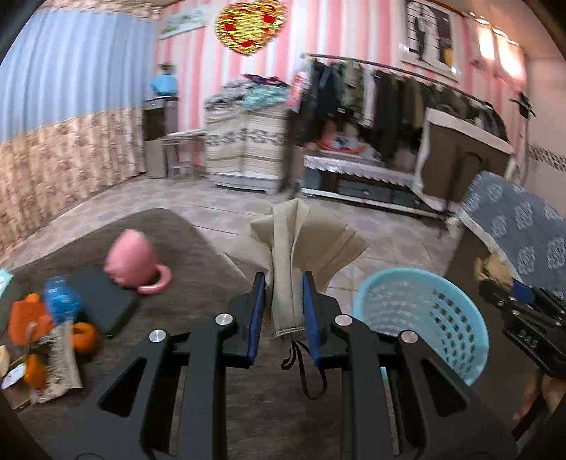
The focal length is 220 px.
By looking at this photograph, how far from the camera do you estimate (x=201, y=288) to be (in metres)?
0.273

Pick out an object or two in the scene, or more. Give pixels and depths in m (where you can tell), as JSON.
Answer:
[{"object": "blue bottle", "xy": [60, 300]}, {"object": "grey rug", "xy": [170, 247], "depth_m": 0.339}, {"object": "beige face mask", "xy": [301, 244], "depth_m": 0.120}, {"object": "light blue basket", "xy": [456, 318], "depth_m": 0.277}, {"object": "pink mug", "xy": [133, 260], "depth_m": 0.240}]

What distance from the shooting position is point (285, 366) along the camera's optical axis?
187 mm

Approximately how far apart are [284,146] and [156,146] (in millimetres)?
1591

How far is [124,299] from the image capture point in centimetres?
21.8

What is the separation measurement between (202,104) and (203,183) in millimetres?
982

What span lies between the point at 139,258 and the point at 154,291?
48 mm

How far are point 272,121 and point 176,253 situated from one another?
1643 mm

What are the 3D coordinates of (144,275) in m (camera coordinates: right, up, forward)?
(-0.190, -0.068, 0.253)

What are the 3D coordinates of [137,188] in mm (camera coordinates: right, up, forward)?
(-1627, 412, 2043)

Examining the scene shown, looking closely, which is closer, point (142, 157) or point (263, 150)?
point (263, 150)

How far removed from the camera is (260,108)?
1635 millimetres

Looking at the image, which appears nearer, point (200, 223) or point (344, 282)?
point (344, 282)

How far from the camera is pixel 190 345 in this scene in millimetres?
62

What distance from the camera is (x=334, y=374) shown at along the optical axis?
0.180 metres

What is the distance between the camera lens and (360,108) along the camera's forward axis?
1.489 metres

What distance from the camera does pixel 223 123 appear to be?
69.55 inches

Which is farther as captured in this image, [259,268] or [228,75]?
[228,75]
